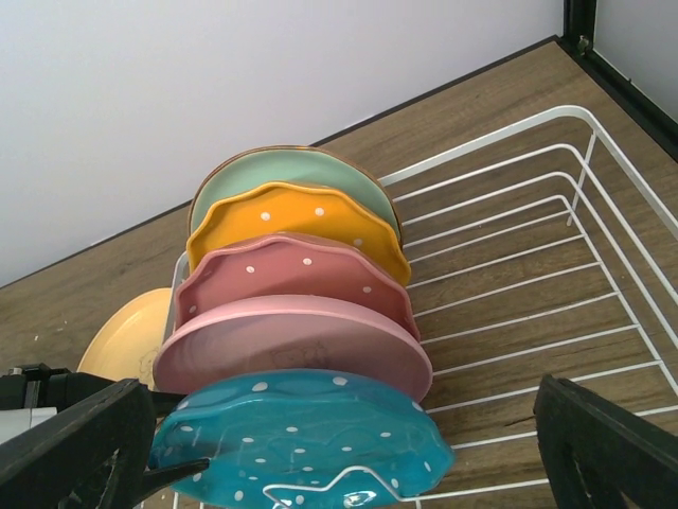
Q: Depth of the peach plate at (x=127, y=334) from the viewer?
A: 22.2 in
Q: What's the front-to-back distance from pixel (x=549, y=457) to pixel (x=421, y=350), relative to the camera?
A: 7.2 in
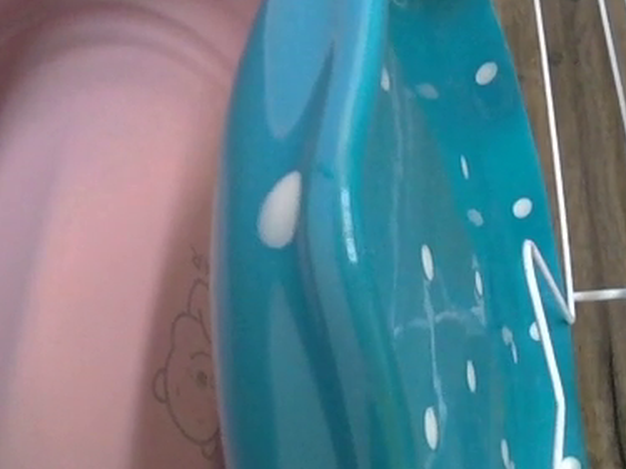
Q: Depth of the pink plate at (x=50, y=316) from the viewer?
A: 4.9 in
